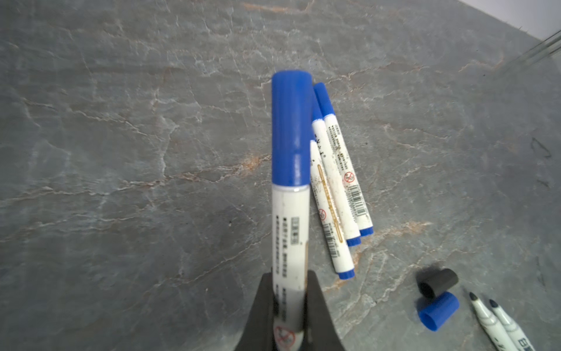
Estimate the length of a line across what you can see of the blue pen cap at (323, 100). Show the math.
True size ≈ 3.2 cm
Edge pixels: (318, 83), (328, 114)
Size in pixels = √((328 - 318)² + (114 - 83)²) = 33 px
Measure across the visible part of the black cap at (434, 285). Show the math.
True size ≈ 3.5 cm
Edge pixels: (421, 293), (456, 274)
Size in pixels = √((456 - 421)² + (293 - 274)²) = 40 px
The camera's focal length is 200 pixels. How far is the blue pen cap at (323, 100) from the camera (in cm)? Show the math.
Distance = focal length × true size / size in pixels = 200 × 3.2 / 33 = 19.4 cm
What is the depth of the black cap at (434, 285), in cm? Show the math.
Distance = focal length × true size / size in pixels = 200 × 3.5 / 40 = 17.5 cm
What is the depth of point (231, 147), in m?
0.16
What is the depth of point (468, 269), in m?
0.19
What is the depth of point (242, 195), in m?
0.15
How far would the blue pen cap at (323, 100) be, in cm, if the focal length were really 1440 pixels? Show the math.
Distance = focal length × true size / size in pixels = 1440 × 3.2 / 33 = 139.6 cm
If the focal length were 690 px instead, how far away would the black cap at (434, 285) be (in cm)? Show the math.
Distance = focal length × true size / size in pixels = 690 × 3.5 / 40 = 60.4 cm
